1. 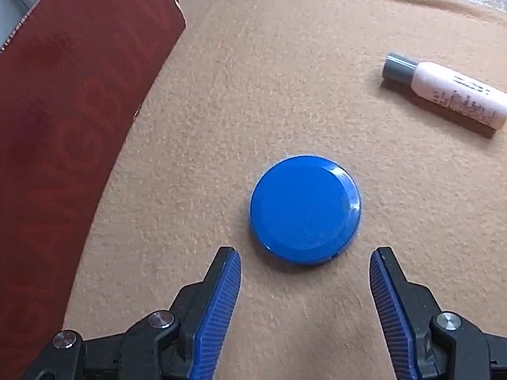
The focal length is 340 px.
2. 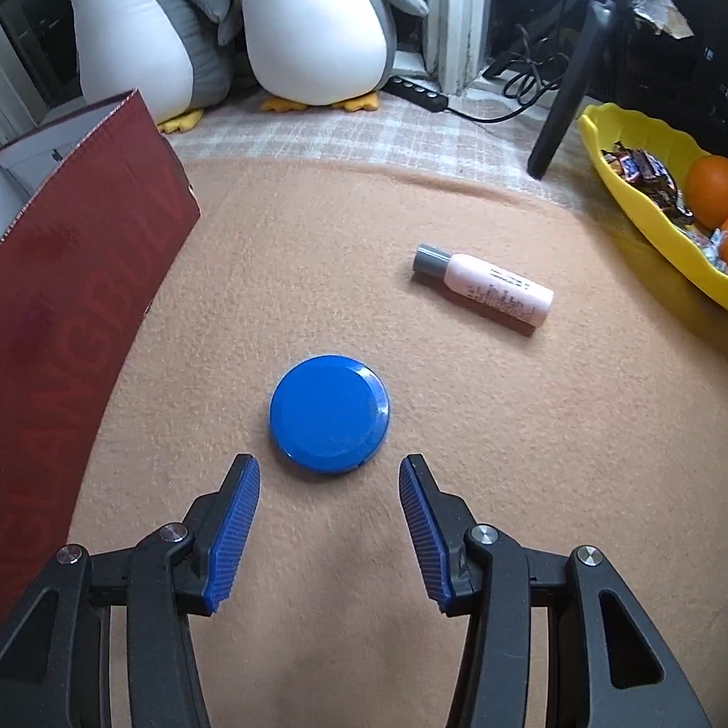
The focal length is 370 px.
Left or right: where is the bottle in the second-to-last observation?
right

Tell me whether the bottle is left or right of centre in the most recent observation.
right

